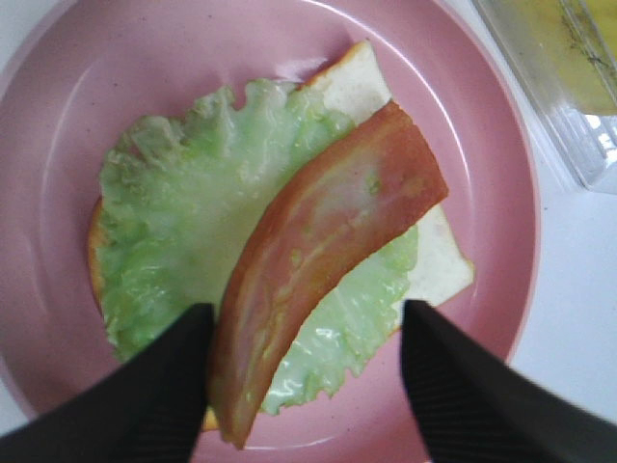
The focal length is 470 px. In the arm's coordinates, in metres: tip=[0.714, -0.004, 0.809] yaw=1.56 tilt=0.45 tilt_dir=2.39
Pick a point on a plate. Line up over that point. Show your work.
Plate: pixel (112, 63)
Where the gripper would land: (306, 335)
Gap right in the image ≈ -0.050 m
Gap up in the image ≈ 0.079 m
Image right, in the arm's axes = (cos(yaw), sin(yaw)) = (cos(1.56), sin(1.56)) = (0.011, 1.000)
Image up, in the arm's axes = (-sin(yaw), cos(yaw)) = (-1.000, 0.011)
Move = gap right × image right + gap up × image up = -0.050 × (0.011, 1.000) + 0.079 × (-1.000, 0.011) = (-0.080, -0.049) m
Target = tip + move = (0.714, -0.004) + (-0.080, -0.049) = (0.634, -0.053) m
Distance to move = √((-0.080)² + (-0.049)²) = 0.094 m
Already lined up (within 0.02 m)? 0.094 ≥ 0.02, so no
